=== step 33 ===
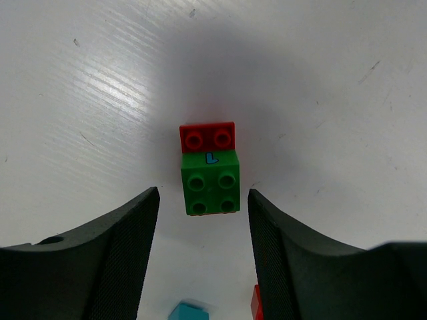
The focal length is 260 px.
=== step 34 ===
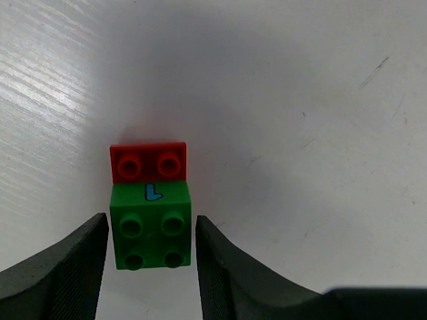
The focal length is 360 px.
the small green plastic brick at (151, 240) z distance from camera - 14.3 cm.
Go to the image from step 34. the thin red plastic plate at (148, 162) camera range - 14.8 cm.
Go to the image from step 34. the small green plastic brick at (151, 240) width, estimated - 3.1 cm.
